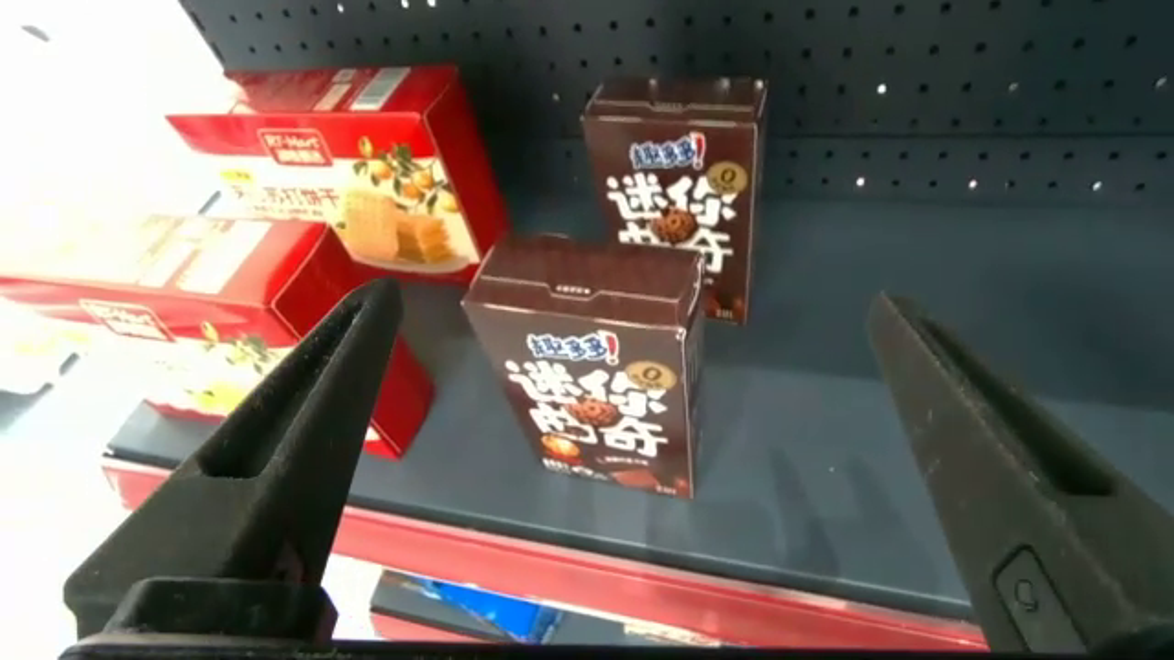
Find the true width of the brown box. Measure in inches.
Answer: Somewhere near 3 inches.
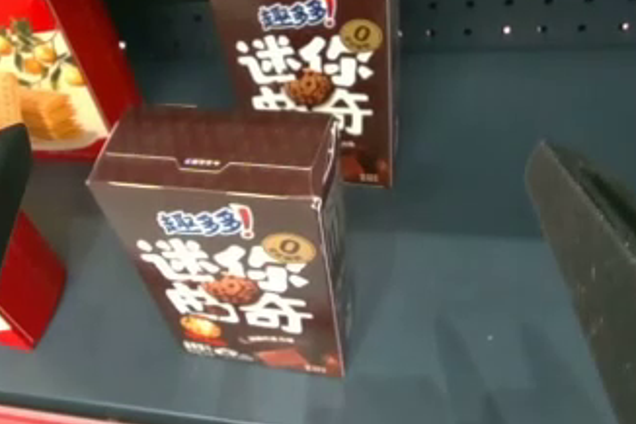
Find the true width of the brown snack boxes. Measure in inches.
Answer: Somewhere near 3 inches.
